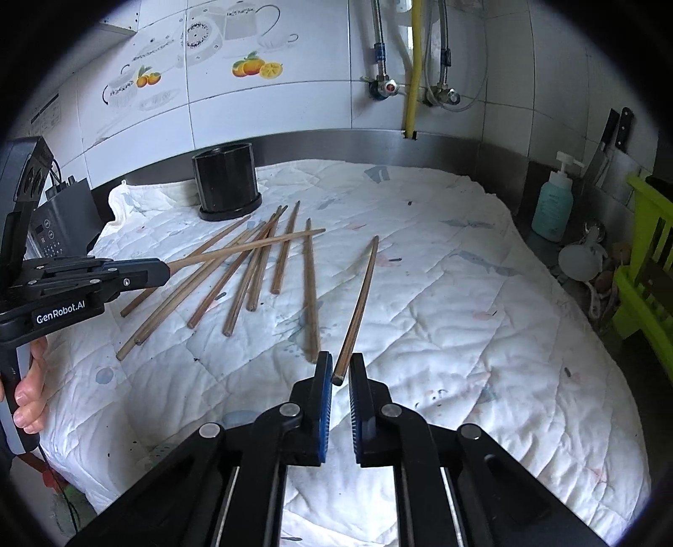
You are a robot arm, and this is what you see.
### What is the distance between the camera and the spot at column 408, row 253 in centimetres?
roughly 28.2 centimetres

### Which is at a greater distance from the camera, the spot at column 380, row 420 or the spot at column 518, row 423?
the spot at column 518, row 423

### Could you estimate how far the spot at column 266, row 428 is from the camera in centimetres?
roughly 6.7 centimetres

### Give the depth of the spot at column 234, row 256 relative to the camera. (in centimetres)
roughly 29.1 centimetres

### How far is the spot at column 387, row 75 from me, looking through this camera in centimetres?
roughly 35.7 centimetres

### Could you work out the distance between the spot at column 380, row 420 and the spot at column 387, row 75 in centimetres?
roughly 53.7 centimetres

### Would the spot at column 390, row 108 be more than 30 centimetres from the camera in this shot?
yep

